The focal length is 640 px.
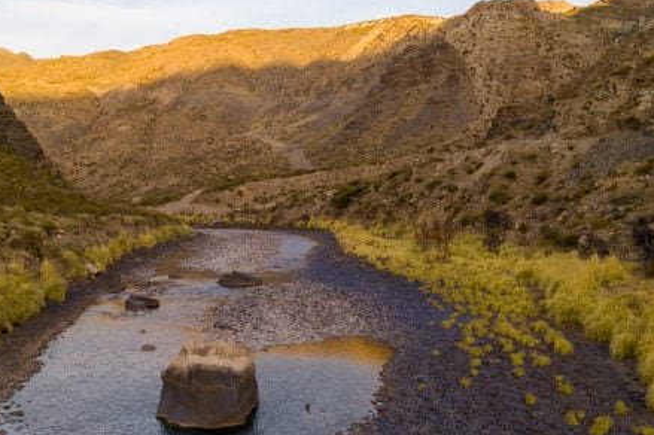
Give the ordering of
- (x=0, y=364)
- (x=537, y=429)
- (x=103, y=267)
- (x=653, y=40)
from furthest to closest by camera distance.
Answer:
1. (x=653, y=40)
2. (x=103, y=267)
3. (x=0, y=364)
4. (x=537, y=429)

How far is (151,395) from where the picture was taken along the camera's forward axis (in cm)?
1819

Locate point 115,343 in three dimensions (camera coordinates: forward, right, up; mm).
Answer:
(23796, -7980, -4742)

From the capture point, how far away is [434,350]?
22.8 metres

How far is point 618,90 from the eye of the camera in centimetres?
5750

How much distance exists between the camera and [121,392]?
18438mm

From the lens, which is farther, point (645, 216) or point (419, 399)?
point (645, 216)

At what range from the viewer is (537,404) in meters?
17.3

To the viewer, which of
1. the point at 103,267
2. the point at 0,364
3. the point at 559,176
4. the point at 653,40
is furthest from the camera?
the point at 653,40

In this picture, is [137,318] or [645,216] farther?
[645,216]

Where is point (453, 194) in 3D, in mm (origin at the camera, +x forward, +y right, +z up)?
(59275, 11299, 2111)

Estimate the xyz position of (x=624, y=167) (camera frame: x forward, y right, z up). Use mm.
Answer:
(41981, 18523, 3155)

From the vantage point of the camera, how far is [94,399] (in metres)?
17.7

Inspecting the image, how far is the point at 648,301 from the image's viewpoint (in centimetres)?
2386

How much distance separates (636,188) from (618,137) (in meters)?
11.2

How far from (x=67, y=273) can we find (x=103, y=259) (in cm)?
660

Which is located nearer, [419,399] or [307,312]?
[419,399]

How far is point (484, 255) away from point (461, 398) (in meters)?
26.1

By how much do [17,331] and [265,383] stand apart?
1107 centimetres

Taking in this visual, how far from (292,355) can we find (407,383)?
503 cm

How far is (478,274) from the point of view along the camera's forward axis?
1430 inches

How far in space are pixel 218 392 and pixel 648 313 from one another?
14631mm

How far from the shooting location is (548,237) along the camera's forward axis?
40339mm
